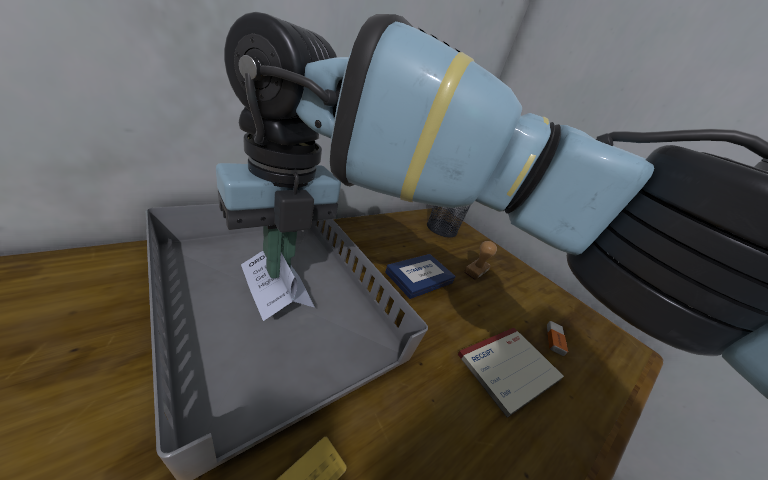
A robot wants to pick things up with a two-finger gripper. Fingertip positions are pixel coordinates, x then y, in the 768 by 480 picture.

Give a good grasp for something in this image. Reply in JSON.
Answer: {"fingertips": [[541, 332], [568, 345]]}

